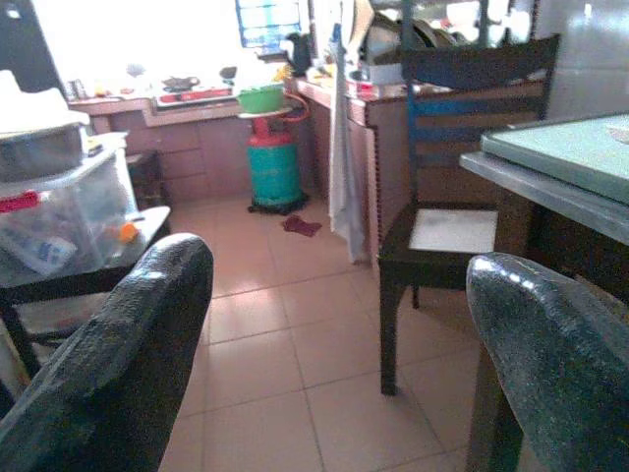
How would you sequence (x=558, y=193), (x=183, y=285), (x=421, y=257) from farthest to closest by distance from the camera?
(x=421, y=257) > (x=558, y=193) > (x=183, y=285)

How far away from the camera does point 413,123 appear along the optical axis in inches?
43.50

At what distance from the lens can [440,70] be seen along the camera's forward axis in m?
1.06

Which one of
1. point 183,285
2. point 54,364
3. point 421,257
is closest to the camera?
point 54,364

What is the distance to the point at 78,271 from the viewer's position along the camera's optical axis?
0.94 m

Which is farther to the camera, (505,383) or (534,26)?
(534,26)

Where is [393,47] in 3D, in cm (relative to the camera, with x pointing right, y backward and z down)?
(21.4, -114.4, -53.4)

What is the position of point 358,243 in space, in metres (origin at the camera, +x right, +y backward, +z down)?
(0.154, -1.573, 0.037)

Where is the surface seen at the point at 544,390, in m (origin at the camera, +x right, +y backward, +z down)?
(0.040, -0.071, 0.028)

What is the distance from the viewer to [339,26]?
3.974 ft

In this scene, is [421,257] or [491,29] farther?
[491,29]

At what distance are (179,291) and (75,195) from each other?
95.2 cm

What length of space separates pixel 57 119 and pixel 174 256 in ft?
3.50

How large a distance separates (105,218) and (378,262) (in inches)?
27.26

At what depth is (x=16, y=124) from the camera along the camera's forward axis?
88.5 cm

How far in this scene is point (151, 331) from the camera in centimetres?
6.6

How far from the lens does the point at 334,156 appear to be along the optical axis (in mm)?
1413

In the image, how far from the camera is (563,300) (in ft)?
0.23

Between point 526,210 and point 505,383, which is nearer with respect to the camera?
point 505,383

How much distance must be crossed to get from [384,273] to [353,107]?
2.052 ft

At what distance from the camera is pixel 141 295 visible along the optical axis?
7.0cm

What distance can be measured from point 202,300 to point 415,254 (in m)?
0.83

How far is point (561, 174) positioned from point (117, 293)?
44.6 centimetres
